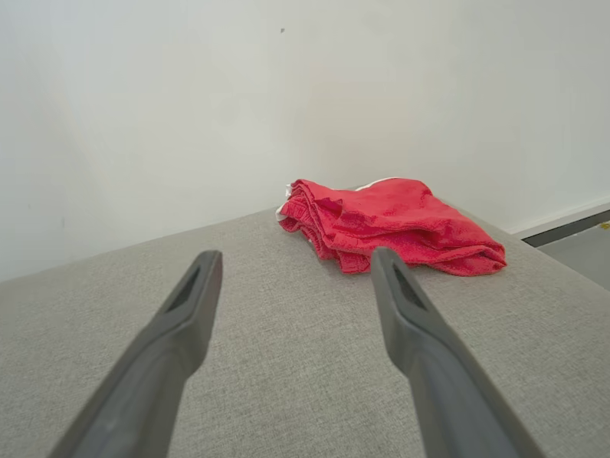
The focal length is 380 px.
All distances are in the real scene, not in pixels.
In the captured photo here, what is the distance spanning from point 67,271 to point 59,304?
7.1 cm

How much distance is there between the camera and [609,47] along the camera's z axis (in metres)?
0.73

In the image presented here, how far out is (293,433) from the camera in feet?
0.64

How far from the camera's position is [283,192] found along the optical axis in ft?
2.12

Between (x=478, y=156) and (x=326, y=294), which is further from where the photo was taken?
(x=478, y=156)

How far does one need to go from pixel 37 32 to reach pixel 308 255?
451mm

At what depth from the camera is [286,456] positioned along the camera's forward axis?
186 millimetres

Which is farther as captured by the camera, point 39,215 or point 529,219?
point 529,219

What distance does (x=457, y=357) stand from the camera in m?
0.07

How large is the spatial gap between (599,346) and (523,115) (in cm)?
62.4

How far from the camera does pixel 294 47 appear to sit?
22.41 inches

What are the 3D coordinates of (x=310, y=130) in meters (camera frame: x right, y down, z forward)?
(0.010, -0.159, 0.619)

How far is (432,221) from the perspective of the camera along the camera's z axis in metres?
0.30

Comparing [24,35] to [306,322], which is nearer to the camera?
[306,322]

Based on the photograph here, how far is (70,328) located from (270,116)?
413 mm

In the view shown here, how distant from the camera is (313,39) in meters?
0.57

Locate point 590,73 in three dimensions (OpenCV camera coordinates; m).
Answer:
(0.567, -0.310, 0.740)

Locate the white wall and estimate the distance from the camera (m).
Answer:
(202, 60), 0.542 m
